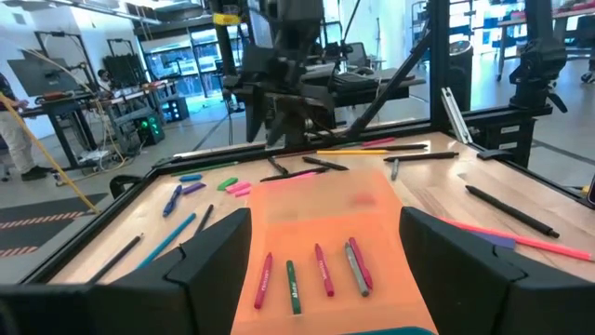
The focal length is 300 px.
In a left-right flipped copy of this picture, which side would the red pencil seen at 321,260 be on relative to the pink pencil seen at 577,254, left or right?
Right.

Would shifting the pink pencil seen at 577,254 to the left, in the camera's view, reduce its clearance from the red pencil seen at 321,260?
Yes.

